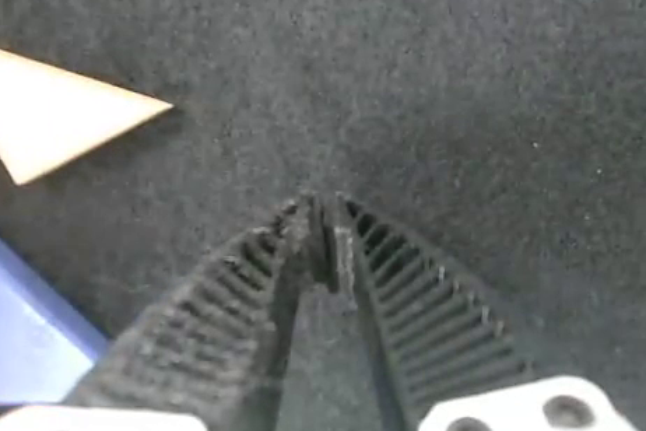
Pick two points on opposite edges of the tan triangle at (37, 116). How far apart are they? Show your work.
Actual size ≈ 2.6 cm
Edges: (16, 184), (54, 66)
Size in the image = √((54 - 16)² + (184 - 66)²) = 124 px
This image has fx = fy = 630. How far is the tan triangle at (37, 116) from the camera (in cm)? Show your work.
Distance from the camera = focal length × actual size / size in the image = 630 × 2.6 / 124 = 13.2 cm
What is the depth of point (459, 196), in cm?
13.8
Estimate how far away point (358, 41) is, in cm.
13.6
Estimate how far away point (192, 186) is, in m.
0.139
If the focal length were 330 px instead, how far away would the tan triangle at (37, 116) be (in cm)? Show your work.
Distance from the camera = focal length × actual size / size in the image = 330 × 2.6 / 124 = 6.9 cm
